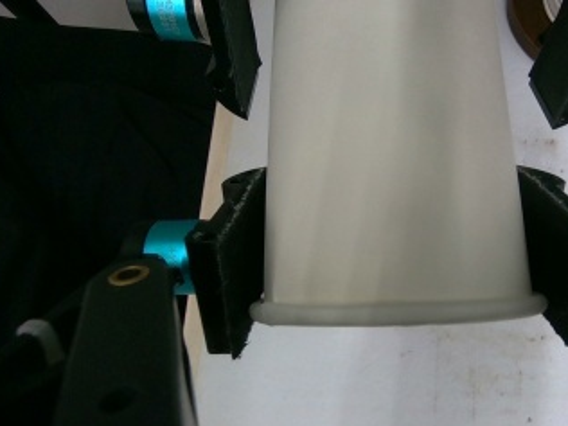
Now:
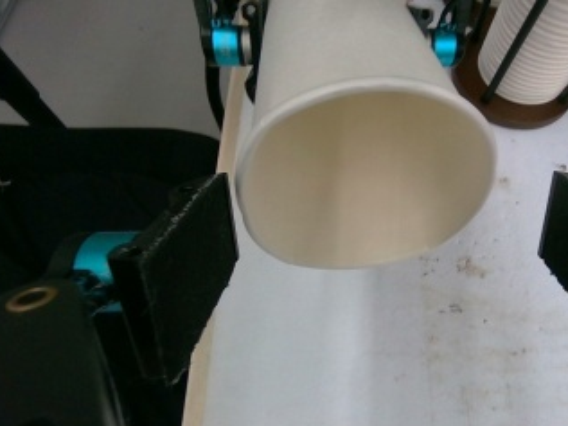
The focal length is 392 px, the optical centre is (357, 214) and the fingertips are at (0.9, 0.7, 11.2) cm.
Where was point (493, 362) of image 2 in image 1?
[508, 346]
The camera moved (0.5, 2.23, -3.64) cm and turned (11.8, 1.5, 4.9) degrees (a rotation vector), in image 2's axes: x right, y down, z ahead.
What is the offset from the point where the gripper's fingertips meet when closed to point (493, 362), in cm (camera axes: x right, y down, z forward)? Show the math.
In image 1: (508, 346)
Lens distortion: small
Corrected for the turn = (508, 346) rotated by (-11.8, -1.5, -4.9) degrees = (525, 427)
Disparity in y = 427 - 362 = 65 px
Pixels from centre = 427 - 214 = 213 px
Depth = (focal length × move down - pixels from centre × move ahead) / disparity = (392 × 2.23 - 213 × (-3.64)) / 65 = (874.16 - (-775.32)) / 65 = 1649.48 / 65 = 25.4 cm
Right of the camera = (x - centre x) × depth / focal length = (493 - 357) × 25.4 / 392 = 8.8 cm
Down from the camera = (y - centre y) × depth / focal length = (362 - 214) × 25.4 / 392 = 9.6 cm
From the fingertips = (right, down, depth) - fingertips = (8.8, 9.6, 25.4) - (0.9, 0.7, 11.2) = (7.9, 8.9, 14.2) cm
Is that point where the fingertips would close? no
